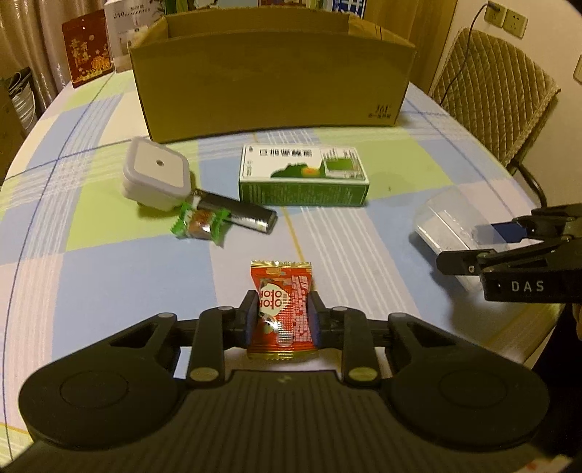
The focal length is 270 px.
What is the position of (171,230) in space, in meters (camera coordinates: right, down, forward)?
(-0.093, -0.001, 0.209)

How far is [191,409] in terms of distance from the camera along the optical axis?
0.154ft

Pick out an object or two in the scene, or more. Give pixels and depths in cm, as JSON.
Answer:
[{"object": "quilted chair", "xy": [491, 91], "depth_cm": 58.7}, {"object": "red sachet", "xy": [282, 309], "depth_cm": 14.8}, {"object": "table", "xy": [109, 255], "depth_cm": 20.0}, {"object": "carton", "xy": [273, 84], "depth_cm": 26.9}]

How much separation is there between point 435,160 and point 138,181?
349 mm

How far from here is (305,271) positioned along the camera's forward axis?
166 millimetres

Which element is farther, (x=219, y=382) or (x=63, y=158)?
(x=63, y=158)

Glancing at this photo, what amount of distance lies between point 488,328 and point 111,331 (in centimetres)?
30.9

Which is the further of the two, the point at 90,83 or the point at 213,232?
the point at 90,83

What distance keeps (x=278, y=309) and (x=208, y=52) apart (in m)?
0.244

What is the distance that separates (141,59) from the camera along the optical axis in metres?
0.204

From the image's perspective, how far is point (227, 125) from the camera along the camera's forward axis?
0.993ft

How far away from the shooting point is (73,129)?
320 millimetres

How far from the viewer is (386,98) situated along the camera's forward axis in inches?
12.29

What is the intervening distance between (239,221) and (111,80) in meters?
0.507

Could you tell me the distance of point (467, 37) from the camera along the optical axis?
1.891ft

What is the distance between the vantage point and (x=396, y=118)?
1.129ft

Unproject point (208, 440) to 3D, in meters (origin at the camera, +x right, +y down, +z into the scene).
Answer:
(-0.015, 0.040, 0.039)

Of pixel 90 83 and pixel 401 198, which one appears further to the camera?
pixel 90 83
